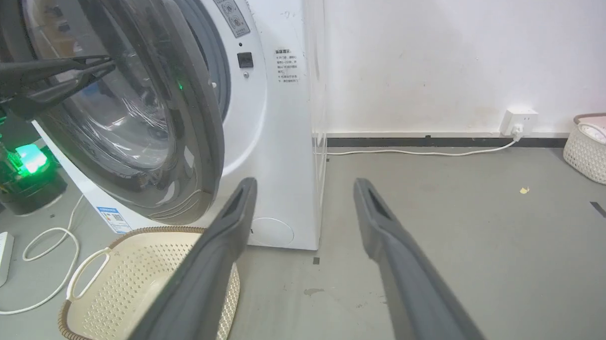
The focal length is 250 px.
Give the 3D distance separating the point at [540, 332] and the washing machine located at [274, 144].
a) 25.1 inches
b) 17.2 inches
a) 25.1 inches

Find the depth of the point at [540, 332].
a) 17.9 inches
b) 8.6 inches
a) 17.9 inches

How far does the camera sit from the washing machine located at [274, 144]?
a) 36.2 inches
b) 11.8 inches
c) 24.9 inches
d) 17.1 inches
d) 17.1 inches

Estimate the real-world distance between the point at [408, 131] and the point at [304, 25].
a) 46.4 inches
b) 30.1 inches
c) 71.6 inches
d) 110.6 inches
b) 30.1 inches

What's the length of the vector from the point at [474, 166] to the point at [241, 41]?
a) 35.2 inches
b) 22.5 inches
a) 35.2 inches

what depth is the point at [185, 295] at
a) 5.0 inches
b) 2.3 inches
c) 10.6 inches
b) 2.3 inches

